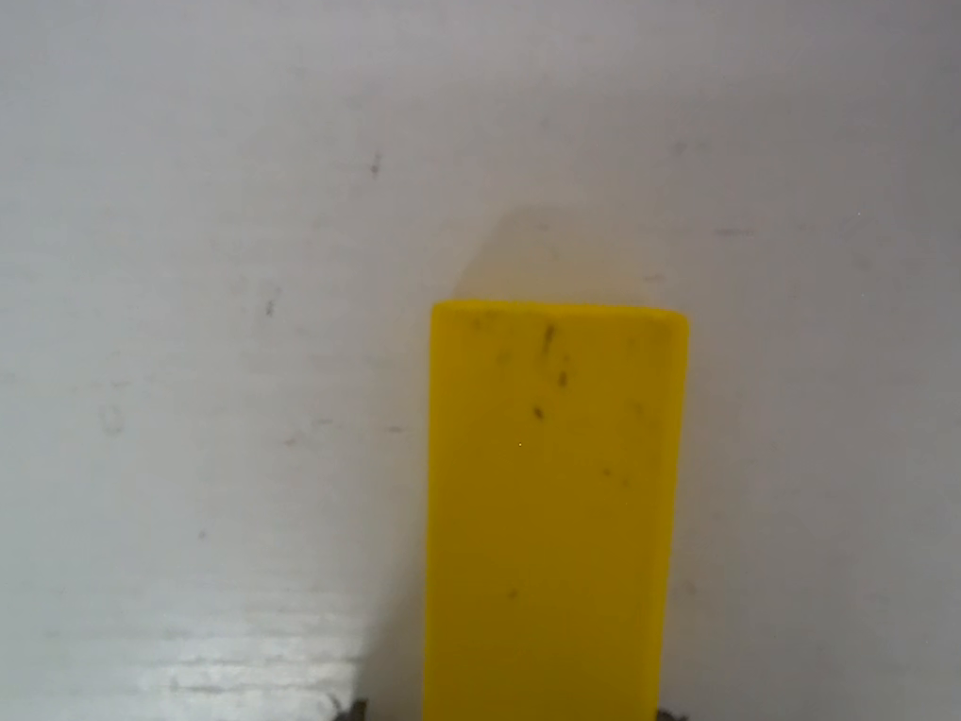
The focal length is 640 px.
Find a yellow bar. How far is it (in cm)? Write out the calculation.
Location: (555, 380)
Edge pixels: (427, 626), (661, 634)
Size in pixels = √((661 − 427)² + (634 − 626)²) = 234 px
Actual size ≈ 2.9 cm
Distance from the camera = focal length × actual size / size in pixels = 640 × 2.9 / 234 = 7.9 cm
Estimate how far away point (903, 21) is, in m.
0.081
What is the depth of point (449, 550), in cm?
7.7
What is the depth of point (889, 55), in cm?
8.2
